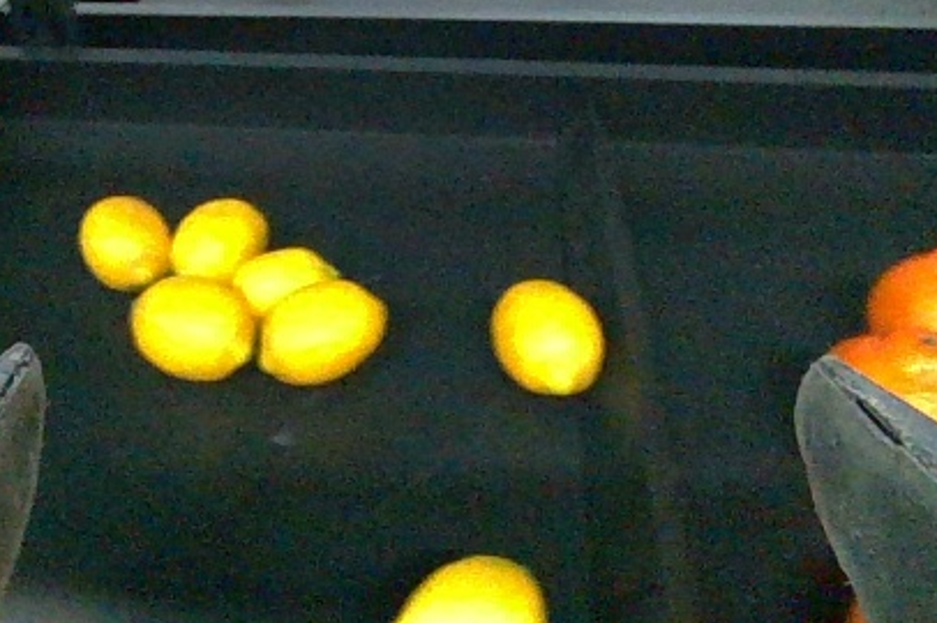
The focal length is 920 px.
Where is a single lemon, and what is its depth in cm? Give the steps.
Pixel: (550, 338)
Endpoints: (548, 280), (548, 395)
Apparent size = 395 − 280 = 115 px
Physical size ≈ 7.7 cm
Depth = focal length × physical size ÷ apparent size = 920 × 7.7 ÷ 115 = 61.6 cm
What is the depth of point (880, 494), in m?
0.09
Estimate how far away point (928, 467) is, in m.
0.08
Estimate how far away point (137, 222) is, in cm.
71.0
